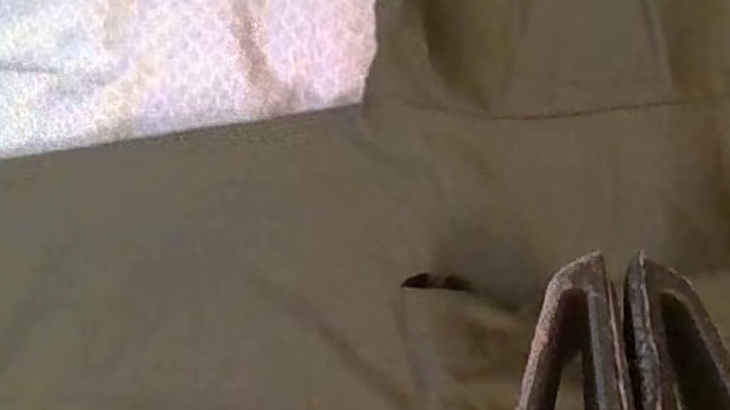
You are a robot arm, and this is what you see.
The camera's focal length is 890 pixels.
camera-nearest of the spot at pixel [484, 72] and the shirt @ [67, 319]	the spot at pixel [484, 72]
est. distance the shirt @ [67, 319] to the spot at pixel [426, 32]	20.5 centimetres
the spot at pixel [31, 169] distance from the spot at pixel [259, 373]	14.9 centimetres
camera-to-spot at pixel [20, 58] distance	44.5 centimetres
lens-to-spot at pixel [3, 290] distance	42.2 centimetres
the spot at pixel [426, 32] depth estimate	28.9 centimetres
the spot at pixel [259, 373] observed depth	34.4 centimetres
